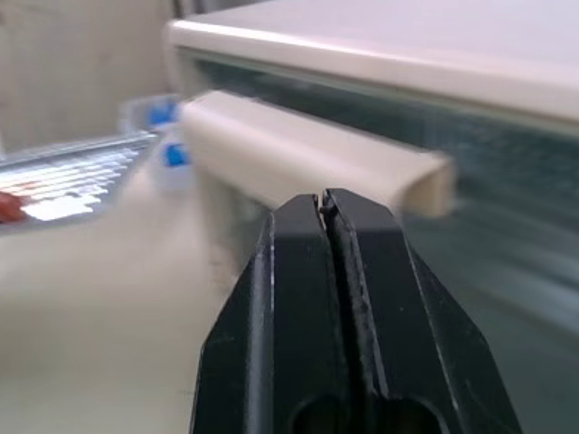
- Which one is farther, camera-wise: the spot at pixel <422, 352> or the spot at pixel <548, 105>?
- The spot at pixel <548, 105>.
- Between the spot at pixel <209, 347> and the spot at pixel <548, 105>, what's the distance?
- Approximately 130 mm.
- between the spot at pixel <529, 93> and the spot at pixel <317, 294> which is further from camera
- The spot at pixel <529, 93>.
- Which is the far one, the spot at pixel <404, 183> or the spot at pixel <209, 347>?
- The spot at pixel <404, 183>.
